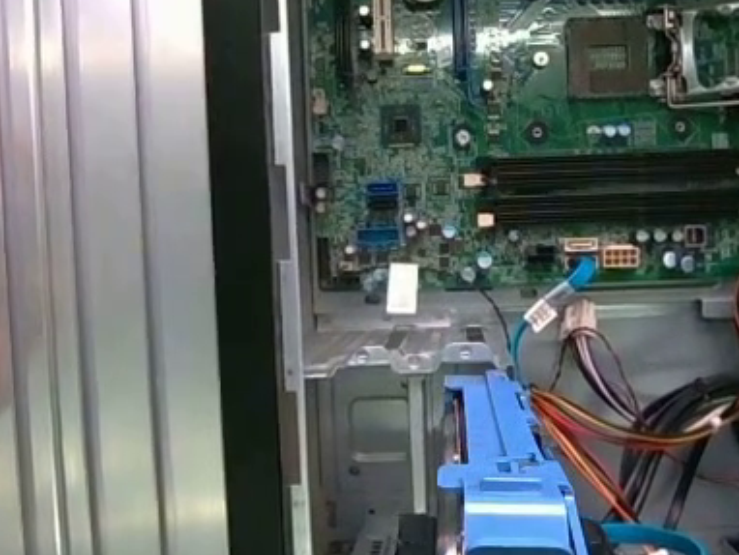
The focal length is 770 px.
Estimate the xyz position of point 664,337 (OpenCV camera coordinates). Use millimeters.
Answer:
(161, 33, 405)

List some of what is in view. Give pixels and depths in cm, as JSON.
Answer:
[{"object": "blue bracket", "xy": [513, 515], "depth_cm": 12.3}]

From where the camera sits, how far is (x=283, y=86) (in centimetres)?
25.9

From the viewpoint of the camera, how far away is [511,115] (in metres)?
0.40

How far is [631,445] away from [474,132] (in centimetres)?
17.7

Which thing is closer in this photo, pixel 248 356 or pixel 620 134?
pixel 248 356

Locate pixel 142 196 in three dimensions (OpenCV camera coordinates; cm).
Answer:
(-12.7, -4.6, 44.3)

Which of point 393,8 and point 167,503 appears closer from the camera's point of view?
point 393,8

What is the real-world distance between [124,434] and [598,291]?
279 millimetres

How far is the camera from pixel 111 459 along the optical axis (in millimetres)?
452

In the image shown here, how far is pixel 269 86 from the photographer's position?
257 mm

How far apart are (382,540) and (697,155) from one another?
264mm

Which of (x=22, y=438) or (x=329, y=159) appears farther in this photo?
(x=22, y=438)

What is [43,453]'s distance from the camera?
1.495 ft

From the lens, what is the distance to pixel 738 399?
0.36 m

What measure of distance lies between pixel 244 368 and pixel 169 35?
0.830 ft

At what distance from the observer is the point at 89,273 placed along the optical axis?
449 millimetres

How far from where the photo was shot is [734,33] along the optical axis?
0.38m
